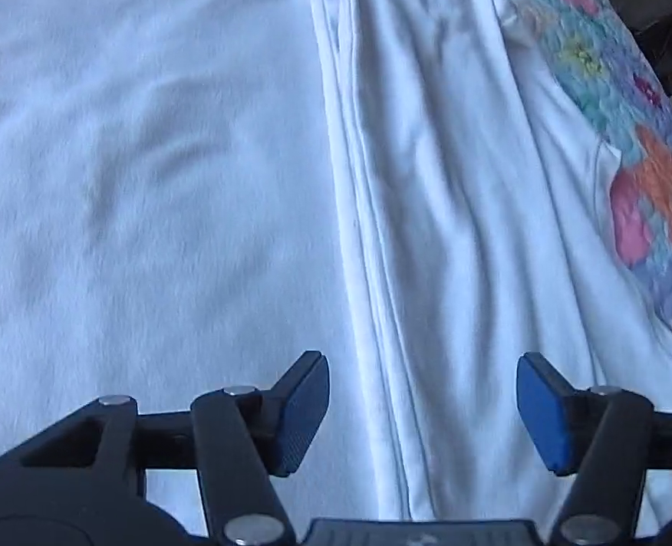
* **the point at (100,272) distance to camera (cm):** 20.1
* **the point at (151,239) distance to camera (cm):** 21.7
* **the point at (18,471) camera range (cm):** 6.7
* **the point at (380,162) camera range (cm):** 28.6
